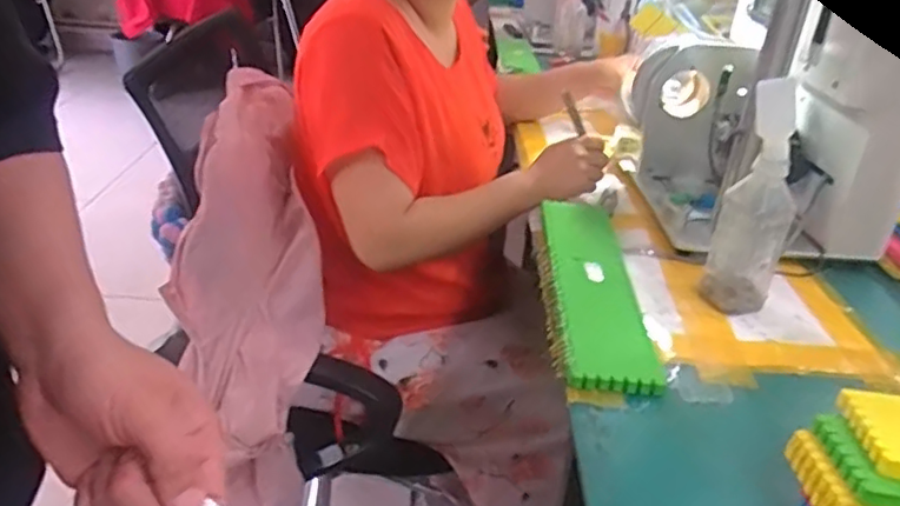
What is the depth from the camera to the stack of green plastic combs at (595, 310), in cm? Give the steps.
Edges: (552, 201), (623, 393)
Real size parallel to the image plane ≈ 21.4 cm
Apparent size = sqrt((623 - 552)^2 + (393 - 201)^2) = 205 px
Focal length ≈ 710 px
Distance from the camera = focal length * real size / apparent size = 710 * 21.4 / 205 = 74.1 cm
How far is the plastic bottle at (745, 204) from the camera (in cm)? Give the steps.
Edges: (795, 79), (723, 313)
Real size parallel to the image plane ≈ 23.8 cm
Apparent size = sqrt((795 - 723)^2 + (313 - 79)^2) = 245 px
Distance from the camera = focal length * real size / apparent size = 710 * 23.8 / 245 = 69.0 cm
